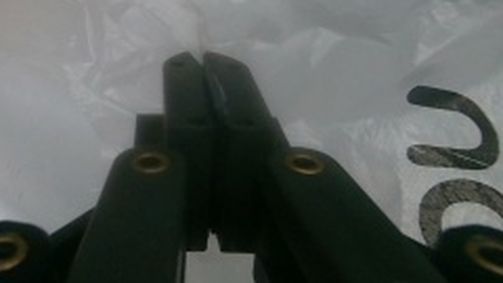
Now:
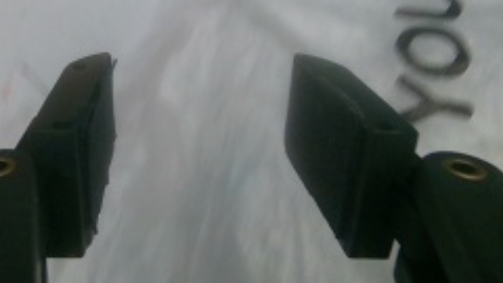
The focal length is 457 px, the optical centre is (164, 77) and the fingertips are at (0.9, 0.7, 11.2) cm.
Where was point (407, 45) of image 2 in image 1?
[439, 216]
